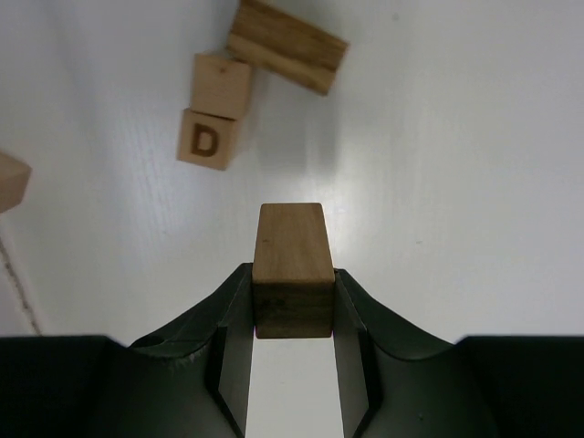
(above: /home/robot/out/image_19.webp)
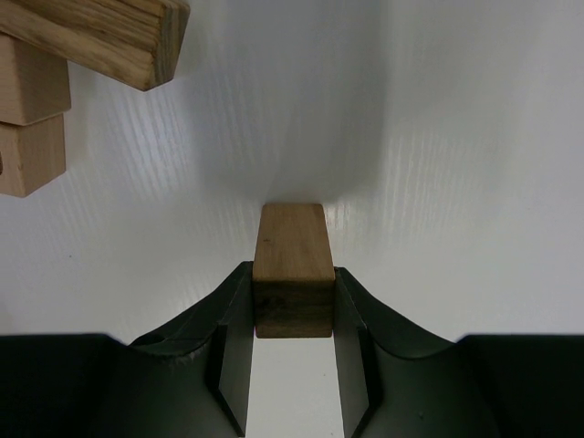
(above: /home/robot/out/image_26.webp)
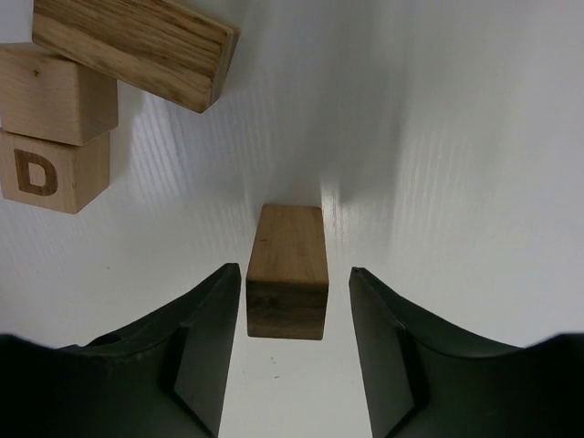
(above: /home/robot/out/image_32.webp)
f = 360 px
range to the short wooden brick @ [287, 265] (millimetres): 132
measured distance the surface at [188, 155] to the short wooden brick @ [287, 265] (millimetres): 73
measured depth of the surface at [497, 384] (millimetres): 45
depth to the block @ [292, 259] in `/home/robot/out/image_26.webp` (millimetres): 135
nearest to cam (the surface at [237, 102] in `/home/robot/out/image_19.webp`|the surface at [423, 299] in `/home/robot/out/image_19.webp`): surface at [237, 102] in `/home/robot/out/image_19.webp`
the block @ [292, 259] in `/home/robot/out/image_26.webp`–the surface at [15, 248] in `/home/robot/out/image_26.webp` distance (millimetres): 159
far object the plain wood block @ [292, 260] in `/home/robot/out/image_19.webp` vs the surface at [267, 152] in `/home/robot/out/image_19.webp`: surface at [267, 152] in `/home/robot/out/image_19.webp`
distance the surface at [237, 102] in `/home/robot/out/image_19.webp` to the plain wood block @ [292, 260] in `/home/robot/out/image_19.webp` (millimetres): 106
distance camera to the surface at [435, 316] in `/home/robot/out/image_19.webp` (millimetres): 290
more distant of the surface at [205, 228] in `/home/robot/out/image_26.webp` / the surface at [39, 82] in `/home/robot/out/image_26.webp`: surface at [205, 228] in `/home/robot/out/image_26.webp`
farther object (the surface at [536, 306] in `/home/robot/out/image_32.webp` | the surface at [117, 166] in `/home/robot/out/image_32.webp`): surface at [536, 306] in `/home/robot/out/image_32.webp`
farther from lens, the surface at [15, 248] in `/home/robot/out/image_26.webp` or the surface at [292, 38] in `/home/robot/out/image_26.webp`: surface at [15, 248] in `/home/robot/out/image_26.webp`
